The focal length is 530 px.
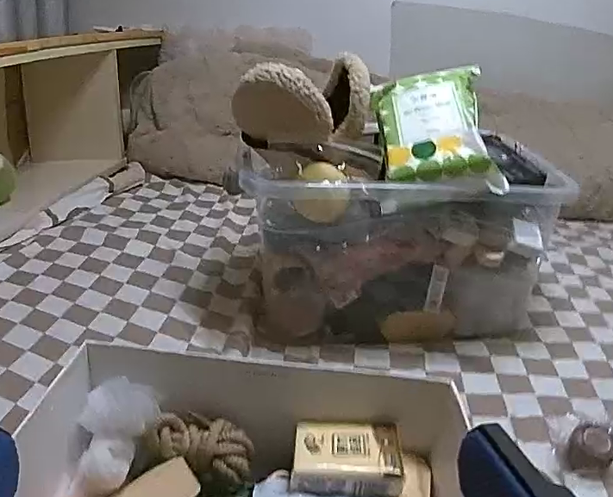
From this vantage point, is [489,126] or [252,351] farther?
[489,126]

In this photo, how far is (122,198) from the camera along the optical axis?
933mm

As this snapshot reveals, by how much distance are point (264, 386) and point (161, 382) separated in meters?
0.073

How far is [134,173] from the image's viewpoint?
1003 millimetres

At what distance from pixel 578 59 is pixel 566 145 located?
1.175 feet

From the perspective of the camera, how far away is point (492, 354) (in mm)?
581

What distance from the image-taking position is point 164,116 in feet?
3.519

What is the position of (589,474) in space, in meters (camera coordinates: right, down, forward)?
(0.260, 0.193, 0.394)

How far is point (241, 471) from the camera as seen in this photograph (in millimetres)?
331

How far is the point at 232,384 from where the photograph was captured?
13.94 inches

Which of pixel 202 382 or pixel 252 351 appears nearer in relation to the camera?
pixel 202 382

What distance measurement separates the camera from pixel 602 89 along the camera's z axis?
1.198 metres

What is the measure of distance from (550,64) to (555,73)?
28 millimetres

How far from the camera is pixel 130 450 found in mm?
319

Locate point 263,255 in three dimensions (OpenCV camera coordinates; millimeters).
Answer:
(-47, 8, 577)

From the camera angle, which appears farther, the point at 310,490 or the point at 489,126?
the point at 489,126

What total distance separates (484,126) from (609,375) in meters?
0.695
